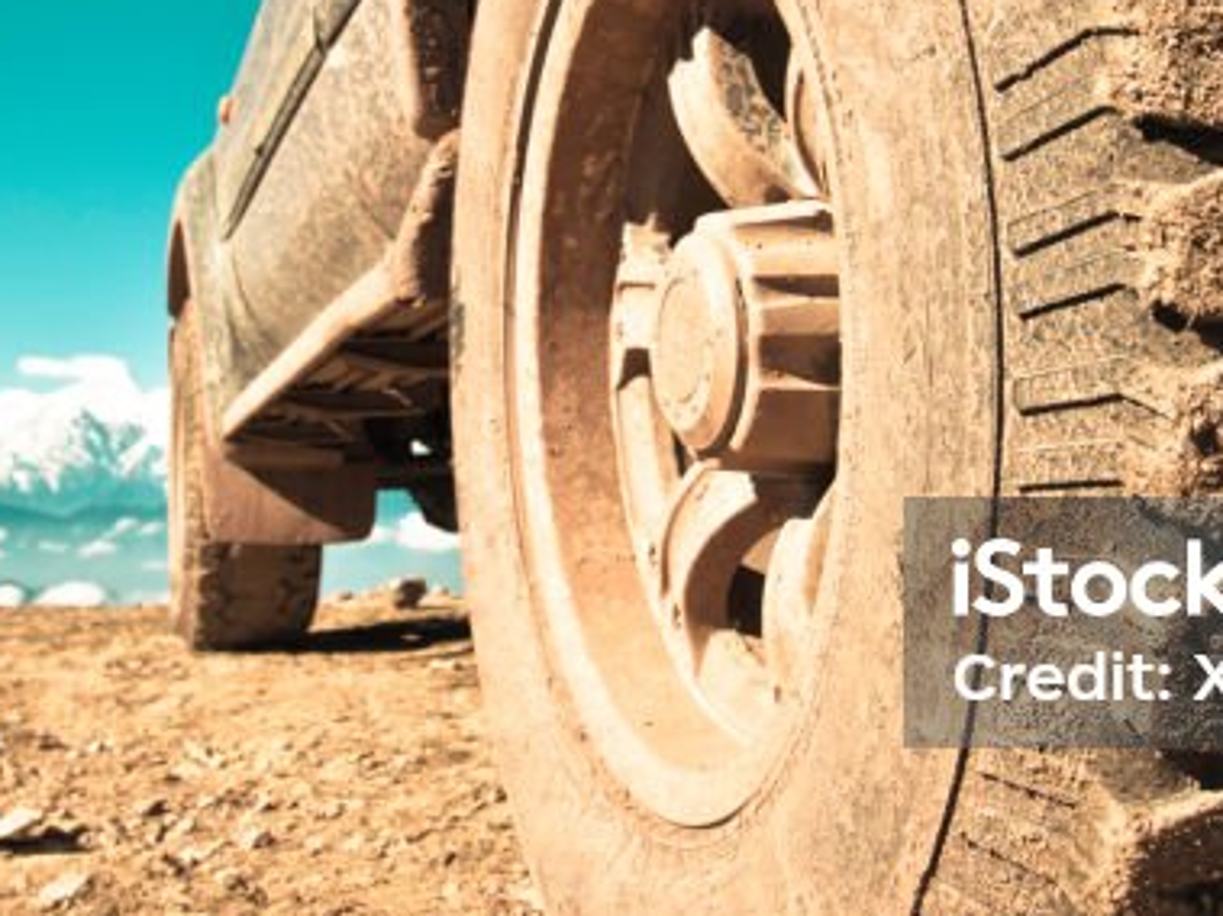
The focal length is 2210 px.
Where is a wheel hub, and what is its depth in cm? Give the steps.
Position in the image: (750, 340)
Edges: (743, 469), (759, 211)
Size in pixels = √((759 - 743)² + (469 - 211)²) = 258 px
Real size ≈ 11.0 cm
Distance from the camera = focal length × real size / size in pixels = 2210 × 11.0 / 258 = 94.2 cm
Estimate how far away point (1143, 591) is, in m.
0.656
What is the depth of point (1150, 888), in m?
0.658
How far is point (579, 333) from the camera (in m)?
1.165
